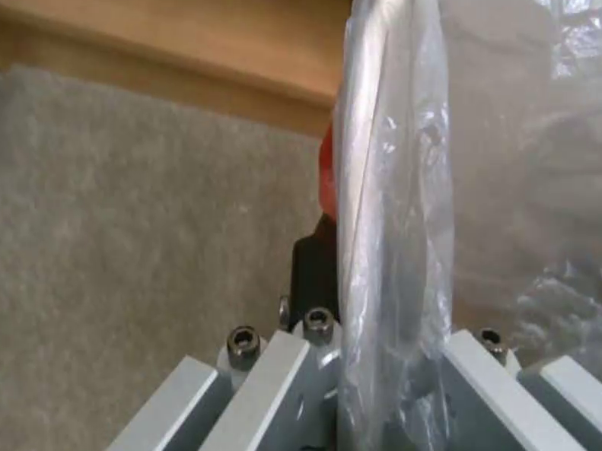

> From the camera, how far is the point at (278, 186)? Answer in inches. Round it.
16 in
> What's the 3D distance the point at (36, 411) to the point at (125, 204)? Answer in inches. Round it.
6 in
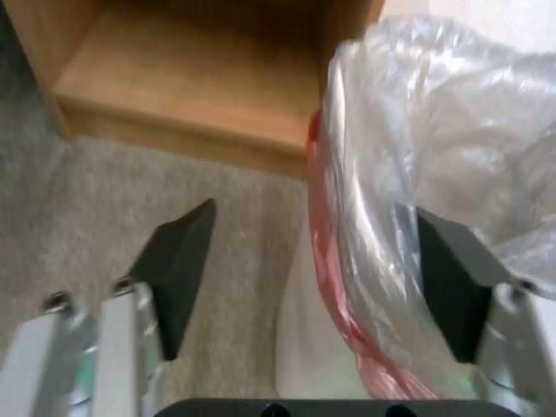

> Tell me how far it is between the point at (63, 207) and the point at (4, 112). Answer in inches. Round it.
6 in
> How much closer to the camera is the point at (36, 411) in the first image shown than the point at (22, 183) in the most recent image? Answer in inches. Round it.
3 in
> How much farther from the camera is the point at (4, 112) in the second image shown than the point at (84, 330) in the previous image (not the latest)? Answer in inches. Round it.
3 in
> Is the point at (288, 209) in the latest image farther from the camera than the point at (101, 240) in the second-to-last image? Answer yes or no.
yes
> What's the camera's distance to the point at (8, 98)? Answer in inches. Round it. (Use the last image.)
16 in
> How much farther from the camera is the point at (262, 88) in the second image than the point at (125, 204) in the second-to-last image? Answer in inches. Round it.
3 in
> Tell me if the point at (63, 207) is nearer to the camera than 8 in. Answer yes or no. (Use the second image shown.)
no
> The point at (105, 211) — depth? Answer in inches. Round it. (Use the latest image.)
15 in
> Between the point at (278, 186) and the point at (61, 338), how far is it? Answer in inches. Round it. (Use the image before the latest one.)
9 in
